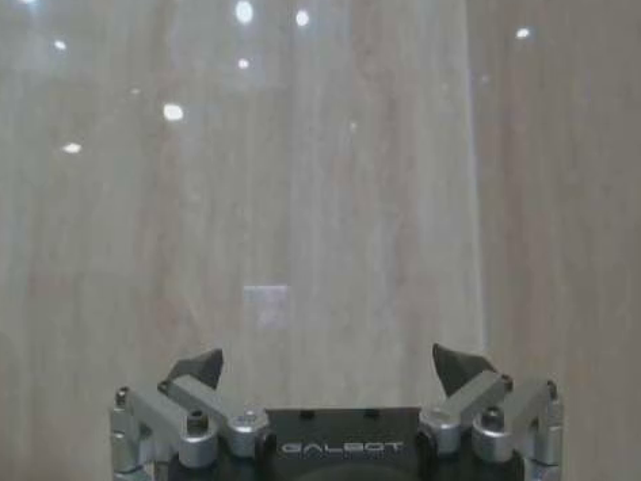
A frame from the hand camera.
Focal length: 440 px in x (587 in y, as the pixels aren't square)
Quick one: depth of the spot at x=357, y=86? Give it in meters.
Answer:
about 0.395 meters
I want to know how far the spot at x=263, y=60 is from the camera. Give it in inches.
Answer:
about 15.0 inches
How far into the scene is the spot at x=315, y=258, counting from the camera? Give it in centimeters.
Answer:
about 36.5 centimeters
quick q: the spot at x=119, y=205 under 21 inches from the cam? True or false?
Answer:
true
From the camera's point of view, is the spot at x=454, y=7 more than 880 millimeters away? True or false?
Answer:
false
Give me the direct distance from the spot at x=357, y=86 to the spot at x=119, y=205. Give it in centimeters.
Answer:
about 21.6 centimeters
